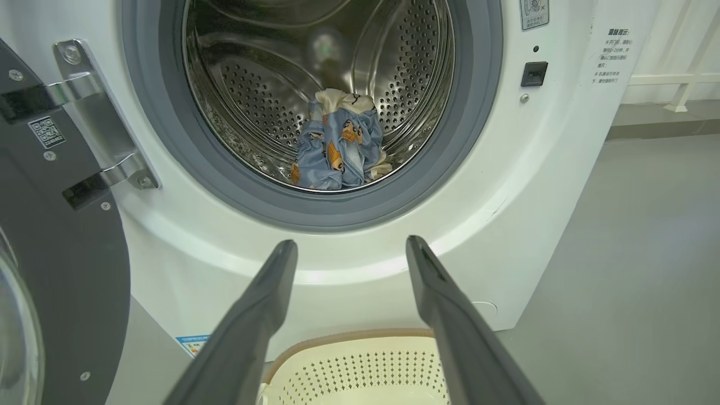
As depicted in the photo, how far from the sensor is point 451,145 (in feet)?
0.900

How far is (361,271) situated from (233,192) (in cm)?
18.4

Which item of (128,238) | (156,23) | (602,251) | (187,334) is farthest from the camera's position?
(602,251)

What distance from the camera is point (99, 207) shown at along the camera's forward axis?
0.209 metres

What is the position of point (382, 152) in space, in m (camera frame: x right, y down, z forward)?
(0.039, -0.071, 0.443)

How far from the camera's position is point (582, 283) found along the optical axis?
54.7 centimetres

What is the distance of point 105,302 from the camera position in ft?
0.711

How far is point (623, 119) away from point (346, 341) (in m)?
1.400

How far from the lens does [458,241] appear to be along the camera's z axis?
32.9 cm

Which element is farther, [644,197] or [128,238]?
[644,197]

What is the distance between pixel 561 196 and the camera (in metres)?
0.303

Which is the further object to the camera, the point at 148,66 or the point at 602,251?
the point at 602,251

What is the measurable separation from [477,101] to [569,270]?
540 millimetres

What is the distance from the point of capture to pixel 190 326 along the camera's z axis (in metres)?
0.378

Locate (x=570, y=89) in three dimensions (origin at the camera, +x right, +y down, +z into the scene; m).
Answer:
(0.191, -0.096, 0.237)

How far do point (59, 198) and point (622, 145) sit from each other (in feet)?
4.919

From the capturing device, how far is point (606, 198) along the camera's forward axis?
761mm
